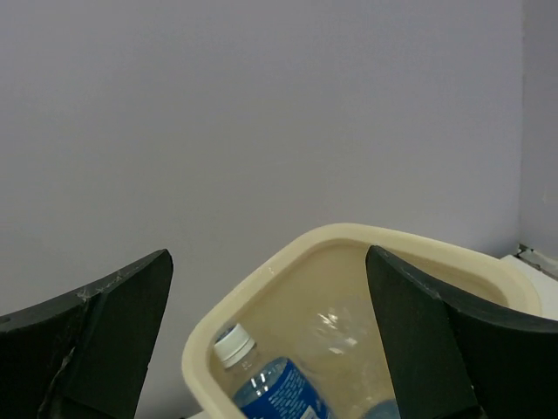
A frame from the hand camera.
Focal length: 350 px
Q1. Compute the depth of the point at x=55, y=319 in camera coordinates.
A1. 7.6 cm

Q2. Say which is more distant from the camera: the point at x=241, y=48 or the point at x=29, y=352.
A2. the point at x=241, y=48

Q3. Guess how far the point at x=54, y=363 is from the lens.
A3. 7.3 cm

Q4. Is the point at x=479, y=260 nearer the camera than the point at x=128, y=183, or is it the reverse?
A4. the point at x=479, y=260

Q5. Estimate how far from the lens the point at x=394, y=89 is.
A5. 43.5 cm

